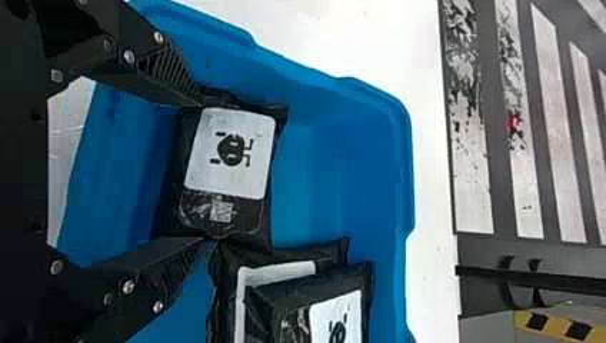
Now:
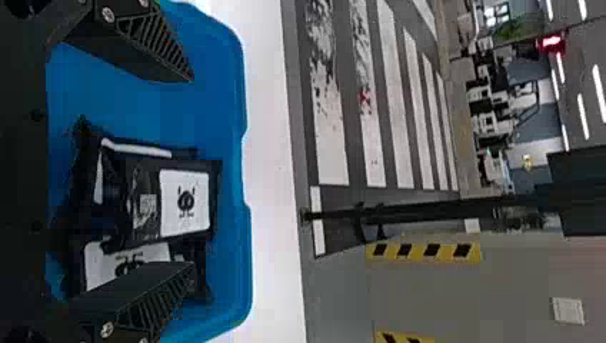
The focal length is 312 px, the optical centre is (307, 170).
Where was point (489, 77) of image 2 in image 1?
out of view
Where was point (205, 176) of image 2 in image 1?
[357, 293]
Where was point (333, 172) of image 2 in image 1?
[474, 218]
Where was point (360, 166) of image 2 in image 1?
[509, 212]
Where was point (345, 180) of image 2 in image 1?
[488, 228]
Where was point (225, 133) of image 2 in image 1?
[385, 231]
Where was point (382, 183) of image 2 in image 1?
[538, 234]
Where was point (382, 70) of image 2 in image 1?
[539, 96]
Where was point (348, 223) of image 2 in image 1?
[493, 282]
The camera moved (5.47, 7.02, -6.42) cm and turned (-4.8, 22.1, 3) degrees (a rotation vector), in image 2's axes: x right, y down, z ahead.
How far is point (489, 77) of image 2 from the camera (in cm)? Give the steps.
Match in image 1: out of view, so can't triangulate
Estimated depth ≈ 800.5 cm
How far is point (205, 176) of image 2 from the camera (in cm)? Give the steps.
Match in image 1: (357, 293)
Lens distortion: small
Without the rotation = (357, 293) rotated by (4.8, -22.1, -3) degrees = (241, 265)
Parallax in y = 265 - 176 = 89 px
Pixels from centre = 265 - 170 = 95 px
Depth = (focal length · move down - pixels from centre · move ahead) / parallax = (312 · 7.02 - 95 · (-6.42)) / 89 = (2190.24 - (-609.9)) / 89 = 2800.14 / 89 = 31.5 cm
